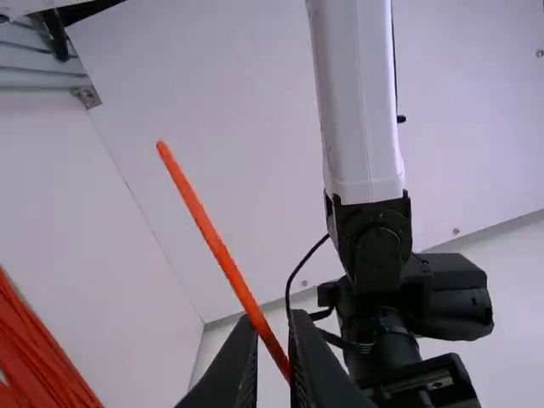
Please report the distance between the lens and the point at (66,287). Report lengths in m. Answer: about 0.494m
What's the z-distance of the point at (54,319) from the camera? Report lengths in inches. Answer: about 17.8in
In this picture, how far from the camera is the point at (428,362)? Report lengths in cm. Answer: about 21.3cm
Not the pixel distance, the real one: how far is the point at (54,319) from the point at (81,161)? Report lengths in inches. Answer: about 12.2in
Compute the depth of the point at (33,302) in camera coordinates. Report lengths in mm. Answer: about 430mm
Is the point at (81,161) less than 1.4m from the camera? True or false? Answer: true
